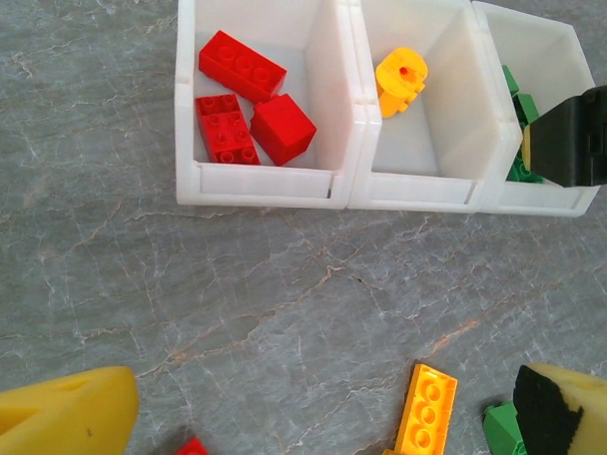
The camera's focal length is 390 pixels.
In which direction, rightward or leftward from the camera, would a sideways sweep of the orange lego near (431, 393) bring it into contact with the red lego near (227, 60)? Answer in JSON.
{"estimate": "leftward"}
Measured horizontally, which is nearer the right border of the photo: the orange lego near (431, 393) or the red lego near (227, 60)? Answer in JSON.
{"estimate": "the orange lego"}
